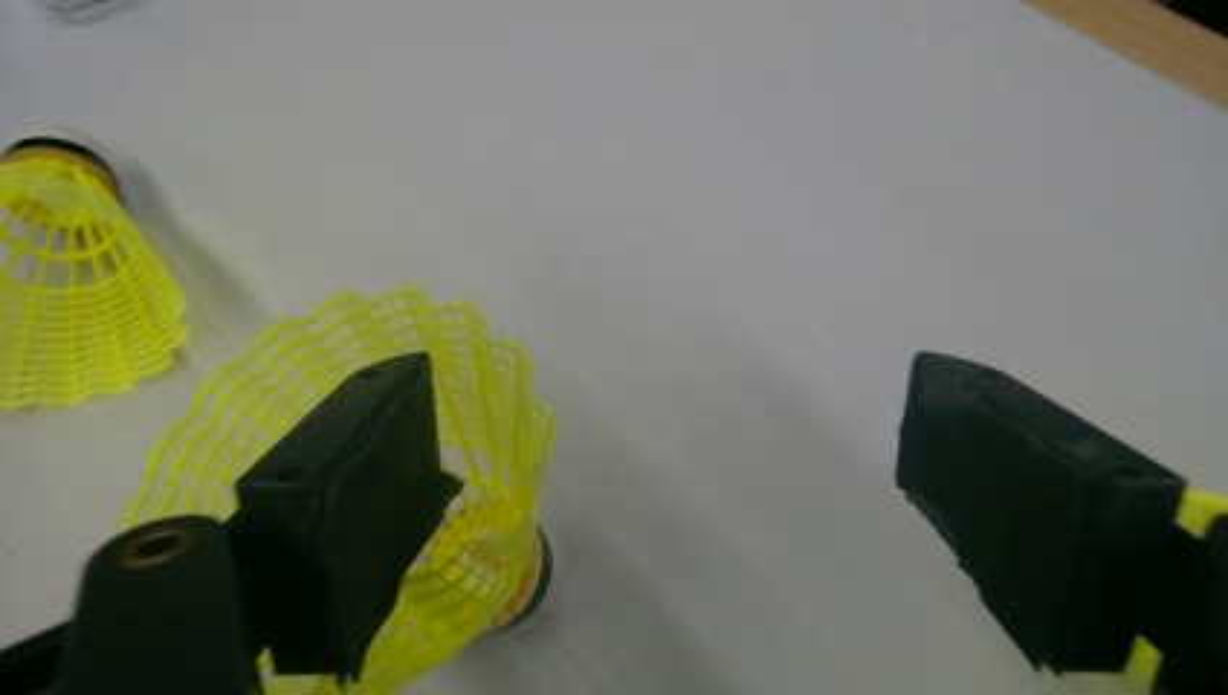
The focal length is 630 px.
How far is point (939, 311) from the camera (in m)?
0.199
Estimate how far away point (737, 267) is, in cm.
20.2
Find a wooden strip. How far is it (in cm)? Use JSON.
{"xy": [1162, 30], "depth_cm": 30.4}
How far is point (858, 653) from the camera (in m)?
0.149
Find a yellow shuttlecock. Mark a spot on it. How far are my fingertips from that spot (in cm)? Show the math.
Where the fingertips would meet: at (662, 384), depth ≈ 11.2 cm
Yellow shuttlecock: at (91, 296), depth ≈ 17.2 cm
Ahead = object depth - fingertip depth = 17.2 - 11.2 = 6.0 cm
Right of the fingertips ≈ -15.3 cm
Down from the fingertips ≈ -2.0 cm
Distance = √(ahead² + right² + down²) = √(6.0² + (-15.3)² + (-2.0)²) = 16.6 cm
